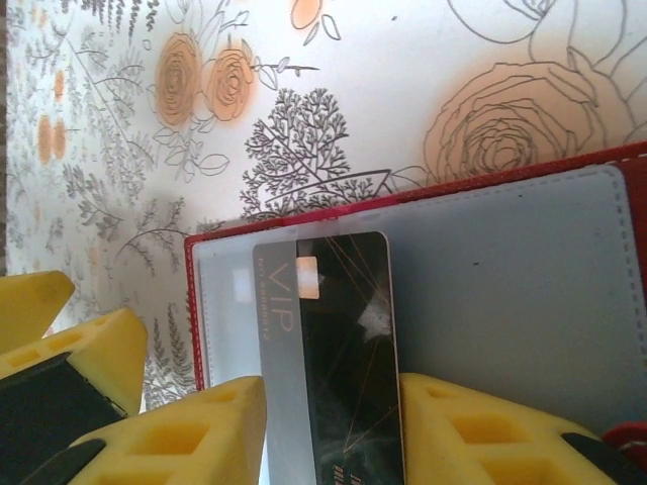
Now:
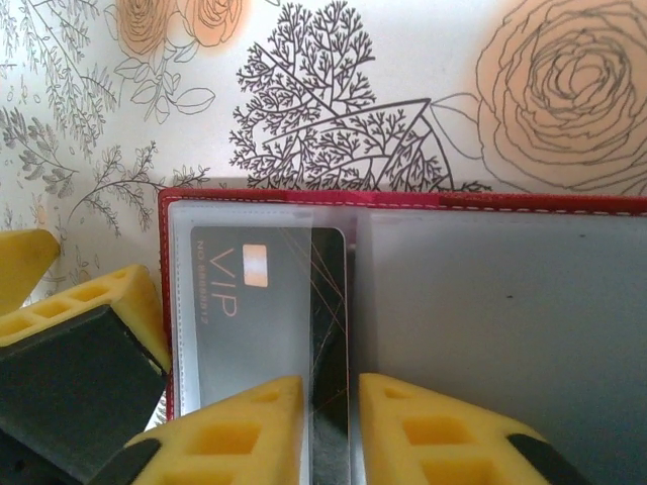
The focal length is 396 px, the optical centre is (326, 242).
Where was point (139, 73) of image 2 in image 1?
[171, 140]
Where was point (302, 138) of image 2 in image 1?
[295, 199]
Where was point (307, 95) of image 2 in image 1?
[298, 163]
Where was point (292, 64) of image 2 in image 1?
[287, 137]
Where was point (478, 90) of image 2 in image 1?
[426, 164]
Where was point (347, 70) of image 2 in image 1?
[327, 144]
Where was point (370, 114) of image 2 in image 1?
[346, 181]
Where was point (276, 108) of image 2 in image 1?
[275, 173]
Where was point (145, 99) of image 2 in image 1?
[175, 161]
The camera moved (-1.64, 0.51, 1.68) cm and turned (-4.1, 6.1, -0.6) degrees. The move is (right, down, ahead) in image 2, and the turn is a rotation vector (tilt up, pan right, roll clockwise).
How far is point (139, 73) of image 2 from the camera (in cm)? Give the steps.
Match in image 1: (171, 140)
Lens distortion: small
With the camera's turn undone = (171, 140) rotated by (4.1, -6.1, 0.6) degrees = (117, 101)
Parallax in y = 101 - 73 = 28 px
Pixels from centre = 101 - 242 = -141 px
Depth = (focal length * move down - pixels from centre * move ahead) / parallax = (396 * 0.51 - (-141) * 1.68) / 28 = (201.96 - (-236.88)) / 28 = 438.84 / 28 = 15.7 cm
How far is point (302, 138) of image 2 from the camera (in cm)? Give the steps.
Match in image 1: (295, 199)
Lens distortion: small
With the camera's turn undone = (295, 199) rotated by (4.1, -6.1, 0.6) degrees = (252, 169)
Parallax in x = 252 - 302 = -50 px
Pixels from centre = 252 - 326 = -74 px
Depth = (focal length * move right - pixels from centre * move ahead) / parallax = (396 * (-1.64) - (-74) * 1.68) / (-50) = (-649.44 - (-124.32)) / (-50) = -525.12 / (-50) = 10.5 cm
